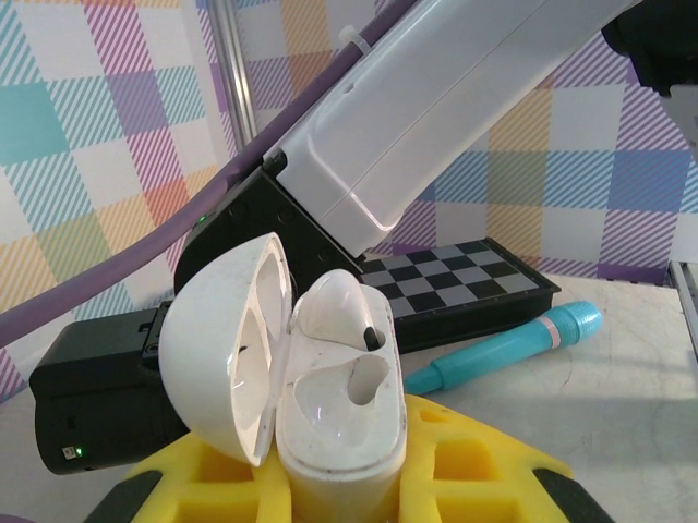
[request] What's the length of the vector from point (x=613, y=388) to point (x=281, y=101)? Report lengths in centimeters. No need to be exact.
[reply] 70 centimeters
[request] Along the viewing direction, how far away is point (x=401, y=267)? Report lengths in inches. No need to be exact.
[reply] 24 inches
